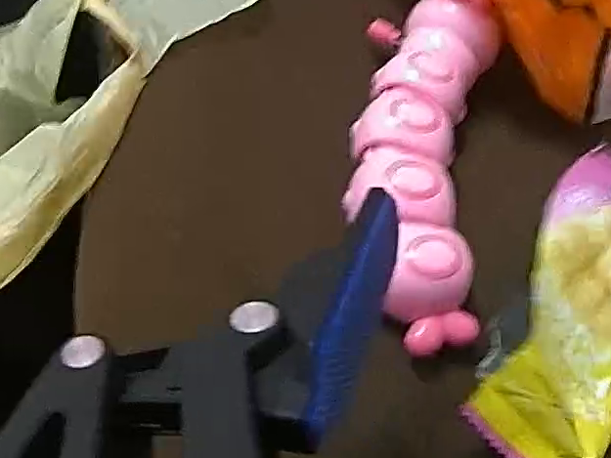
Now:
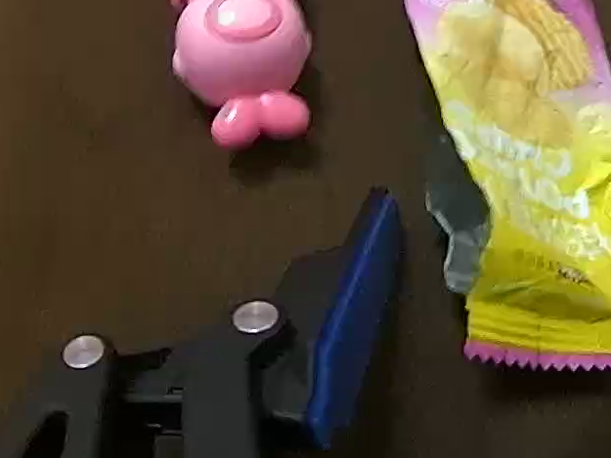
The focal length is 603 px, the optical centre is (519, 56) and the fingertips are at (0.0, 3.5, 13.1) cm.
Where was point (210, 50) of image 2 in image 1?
[413, 284]
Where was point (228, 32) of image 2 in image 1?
[425, 272]
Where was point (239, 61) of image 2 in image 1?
[434, 292]
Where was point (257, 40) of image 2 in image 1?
[448, 277]
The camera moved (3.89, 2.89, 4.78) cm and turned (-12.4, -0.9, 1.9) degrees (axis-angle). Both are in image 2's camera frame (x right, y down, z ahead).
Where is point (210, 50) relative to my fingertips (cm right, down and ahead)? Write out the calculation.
Match in image 1: (413, 284)
Lens distortion: too large to triangulate
Estimated depth ≈ 11.3 cm
Right of the camera ≈ -6.4 cm
Down from the camera ≈ -0.1 cm
From the fingertips = (right, down, depth) − fingertips = (-6.4, -0.1, 11.3) − (0.0, 3.5, 13.1) = (-6.4, -3.6, -1.8) cm
Between the fingers? no
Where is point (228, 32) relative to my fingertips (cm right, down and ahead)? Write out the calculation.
Match in image 1: (425, 272)
Lens distortion: too large to triangulate
Estimated depth ≈ 11.4 cm
Right of the camera ≈ -6.0 cm
Down from the camera ≈ -0.5 cm
From the fingertips = (right, down, depth) − fingertips = (-6.0, -0.5, 11.4) − (0.0, 3.5, 13.1) = (-6.0, -4.0, -1.7) cm
Between the fingers? no
